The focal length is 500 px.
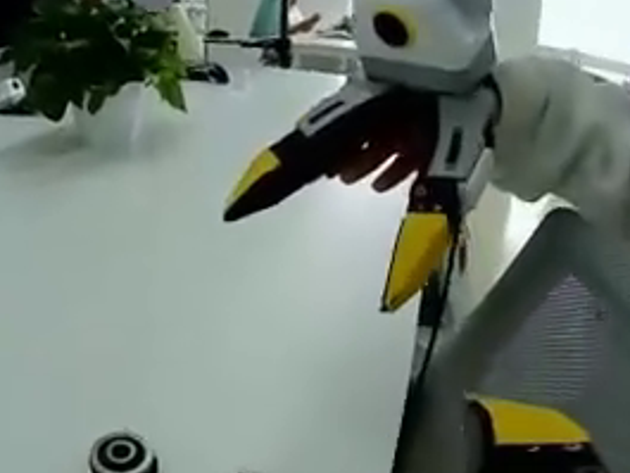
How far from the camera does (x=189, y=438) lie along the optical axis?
33.2 cm

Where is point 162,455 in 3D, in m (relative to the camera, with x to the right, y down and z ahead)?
(-0.099, 0.154, 0.314)

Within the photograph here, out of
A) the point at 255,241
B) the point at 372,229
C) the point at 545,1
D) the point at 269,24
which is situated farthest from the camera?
the point at 545,1

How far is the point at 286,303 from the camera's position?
50.5 cm

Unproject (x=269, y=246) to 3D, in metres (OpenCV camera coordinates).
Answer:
(-0.055, 0.012, 0.611)

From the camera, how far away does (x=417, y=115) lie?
11.55 inches

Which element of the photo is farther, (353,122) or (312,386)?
(312,386)

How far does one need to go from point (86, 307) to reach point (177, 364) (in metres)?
0.122

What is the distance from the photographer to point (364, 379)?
415mm

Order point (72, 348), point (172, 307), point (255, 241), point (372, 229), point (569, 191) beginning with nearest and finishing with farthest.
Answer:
point (569, 191) < point (72, 348) < point (172, 307) < point (255, 241) < point (372, 229)

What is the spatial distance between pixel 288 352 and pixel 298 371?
25 millimetres

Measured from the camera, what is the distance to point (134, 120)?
0.901 m

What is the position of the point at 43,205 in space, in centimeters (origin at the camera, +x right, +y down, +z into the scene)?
(-38.0, -3.8, 63.3)

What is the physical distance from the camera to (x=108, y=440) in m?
0.293

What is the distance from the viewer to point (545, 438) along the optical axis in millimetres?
94

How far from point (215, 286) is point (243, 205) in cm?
23.2

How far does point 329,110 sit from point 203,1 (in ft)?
15.394

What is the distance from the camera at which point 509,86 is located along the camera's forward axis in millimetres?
314

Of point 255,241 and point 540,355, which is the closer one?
point 540,355

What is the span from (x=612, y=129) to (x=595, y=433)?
21.3 cm

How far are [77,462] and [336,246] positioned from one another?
407 millimetres

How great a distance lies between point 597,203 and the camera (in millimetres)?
333

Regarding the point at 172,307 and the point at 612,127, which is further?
the point at 172,307
